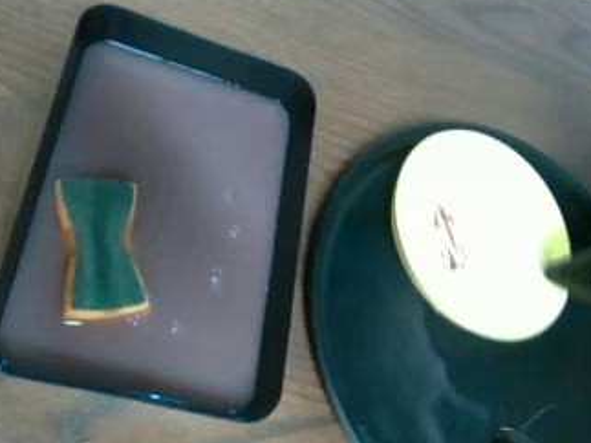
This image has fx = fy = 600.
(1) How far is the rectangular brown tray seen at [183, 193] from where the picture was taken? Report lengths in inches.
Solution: I'd estimate 17.1 in.
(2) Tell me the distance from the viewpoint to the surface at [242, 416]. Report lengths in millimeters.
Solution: About 396 mm.
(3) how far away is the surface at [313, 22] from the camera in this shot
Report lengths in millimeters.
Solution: 550 mm or so.
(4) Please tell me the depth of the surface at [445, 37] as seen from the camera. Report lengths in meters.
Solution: Looks like 0.617 m.
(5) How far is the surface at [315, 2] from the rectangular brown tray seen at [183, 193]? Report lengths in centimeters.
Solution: About 24.0 cm apart.
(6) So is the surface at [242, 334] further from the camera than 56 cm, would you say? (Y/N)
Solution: N
